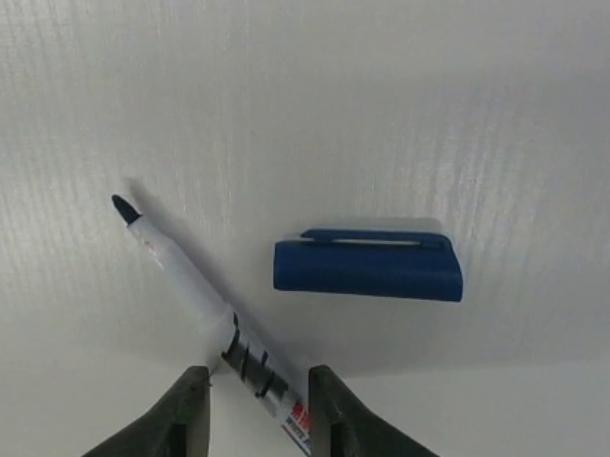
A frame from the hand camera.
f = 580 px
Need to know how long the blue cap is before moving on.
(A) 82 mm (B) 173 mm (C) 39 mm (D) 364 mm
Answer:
C
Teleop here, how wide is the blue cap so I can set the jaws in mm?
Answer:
14 mm
